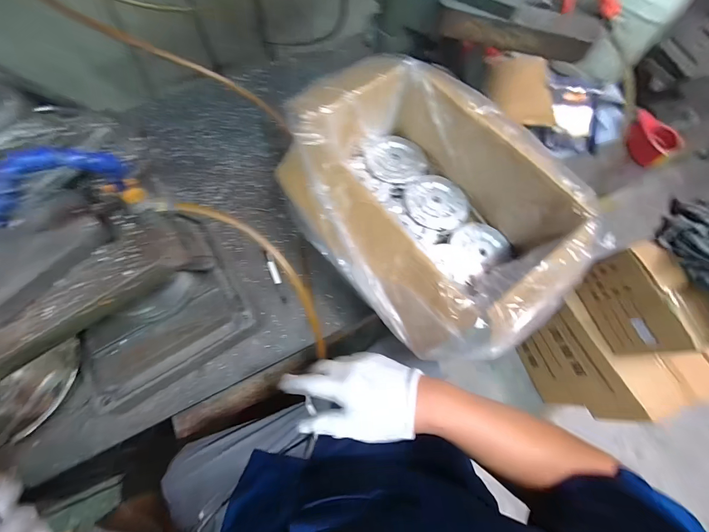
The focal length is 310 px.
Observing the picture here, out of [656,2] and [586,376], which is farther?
[586,376]

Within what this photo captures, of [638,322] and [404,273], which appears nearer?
[404,273]

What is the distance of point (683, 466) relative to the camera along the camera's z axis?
1.095m

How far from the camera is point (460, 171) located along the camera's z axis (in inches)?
26.16

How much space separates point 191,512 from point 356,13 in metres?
1.009

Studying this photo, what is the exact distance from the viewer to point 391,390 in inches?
12.20

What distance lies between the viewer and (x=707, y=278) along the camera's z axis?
635 millimetres

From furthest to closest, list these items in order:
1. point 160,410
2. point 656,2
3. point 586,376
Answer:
point 586,376 → point 656,2 → point 160,410

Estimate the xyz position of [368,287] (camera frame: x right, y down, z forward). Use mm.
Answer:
(22, 34, 505)

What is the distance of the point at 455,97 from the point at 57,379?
2.930ft

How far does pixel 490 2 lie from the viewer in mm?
516

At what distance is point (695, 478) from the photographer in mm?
1081

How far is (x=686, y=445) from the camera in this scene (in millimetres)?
1083

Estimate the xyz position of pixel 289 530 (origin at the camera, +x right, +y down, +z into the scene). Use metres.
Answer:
(-0.064, 0.262, 0.312)

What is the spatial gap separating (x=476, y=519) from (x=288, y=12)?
1.272 m

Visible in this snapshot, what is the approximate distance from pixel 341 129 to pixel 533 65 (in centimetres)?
54.9

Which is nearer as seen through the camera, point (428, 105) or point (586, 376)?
point (428, 105)

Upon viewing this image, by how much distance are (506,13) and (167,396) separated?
89.6 cm

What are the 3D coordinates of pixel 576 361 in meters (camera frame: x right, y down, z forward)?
(0.676, 0.289, 0.956)

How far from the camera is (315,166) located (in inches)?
20.72

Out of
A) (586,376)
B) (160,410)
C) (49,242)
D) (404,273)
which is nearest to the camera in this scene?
(49,242)

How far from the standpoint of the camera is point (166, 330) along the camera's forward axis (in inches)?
22.66

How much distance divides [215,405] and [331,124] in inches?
31.10
